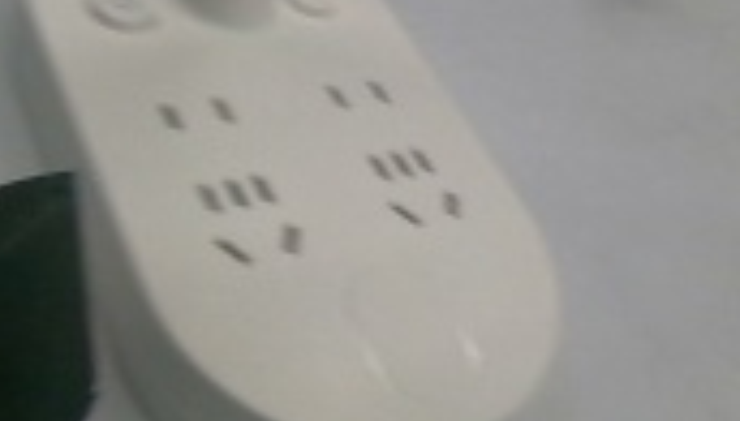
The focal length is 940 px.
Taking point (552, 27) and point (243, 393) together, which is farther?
point (552, 27)

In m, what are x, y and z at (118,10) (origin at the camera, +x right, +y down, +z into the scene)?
(-0.060, -0.048, 0.226)

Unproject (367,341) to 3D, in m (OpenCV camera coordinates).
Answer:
(0.000, 0.027, 0.194)

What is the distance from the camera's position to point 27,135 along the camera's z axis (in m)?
0.24

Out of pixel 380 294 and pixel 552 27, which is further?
pixel 552 27

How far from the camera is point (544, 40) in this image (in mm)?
342

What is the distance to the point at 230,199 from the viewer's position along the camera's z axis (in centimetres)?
20.5

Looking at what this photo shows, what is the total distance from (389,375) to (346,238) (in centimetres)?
3.4

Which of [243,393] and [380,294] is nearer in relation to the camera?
[243,393]

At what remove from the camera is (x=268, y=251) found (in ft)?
0.65

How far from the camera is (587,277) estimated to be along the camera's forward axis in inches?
10.75

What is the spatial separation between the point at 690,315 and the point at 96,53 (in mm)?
183

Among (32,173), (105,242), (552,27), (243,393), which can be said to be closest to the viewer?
(243,393)

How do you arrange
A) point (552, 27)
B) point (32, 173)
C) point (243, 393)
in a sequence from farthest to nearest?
point (552, 27) > point (32, 173) > point (243, 393)

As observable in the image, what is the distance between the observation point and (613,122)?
1.065 feet

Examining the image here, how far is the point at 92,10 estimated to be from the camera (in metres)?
0.23

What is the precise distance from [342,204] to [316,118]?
0.03m

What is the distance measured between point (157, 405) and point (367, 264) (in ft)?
0.17

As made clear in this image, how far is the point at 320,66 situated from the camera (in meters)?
0.24

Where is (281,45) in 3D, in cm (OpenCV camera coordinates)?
(-2.2, -4.3, 24.1)

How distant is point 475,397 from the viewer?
194 millimetres

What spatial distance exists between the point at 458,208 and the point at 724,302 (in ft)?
0.36
